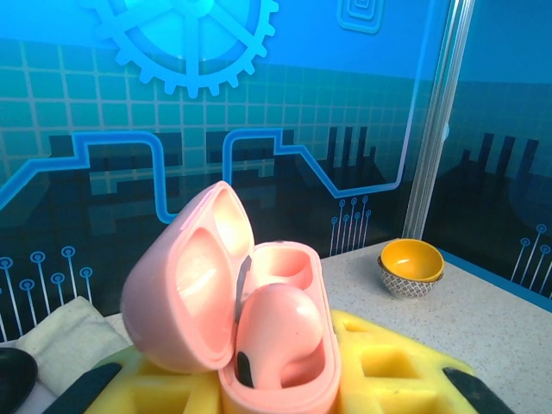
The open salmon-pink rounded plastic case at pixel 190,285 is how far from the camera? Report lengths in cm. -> 6.2 cm
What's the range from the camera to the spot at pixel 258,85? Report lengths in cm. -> 56.7 cm
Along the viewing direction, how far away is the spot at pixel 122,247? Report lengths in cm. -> 52.5 cm
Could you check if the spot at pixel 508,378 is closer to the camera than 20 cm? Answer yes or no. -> no
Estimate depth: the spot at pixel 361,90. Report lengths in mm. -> 693 mm
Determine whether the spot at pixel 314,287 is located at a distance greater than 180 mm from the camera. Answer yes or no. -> no
